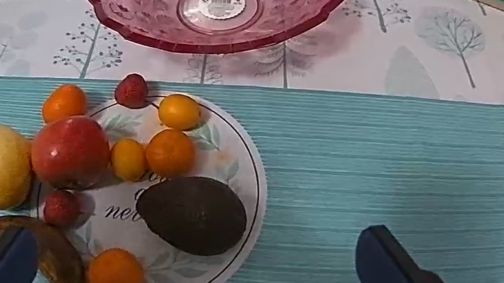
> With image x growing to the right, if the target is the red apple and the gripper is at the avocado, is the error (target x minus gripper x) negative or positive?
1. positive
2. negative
2.
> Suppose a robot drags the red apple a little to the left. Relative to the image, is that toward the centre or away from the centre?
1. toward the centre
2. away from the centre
2.
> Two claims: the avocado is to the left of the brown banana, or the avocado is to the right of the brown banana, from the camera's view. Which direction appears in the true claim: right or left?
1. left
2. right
2.
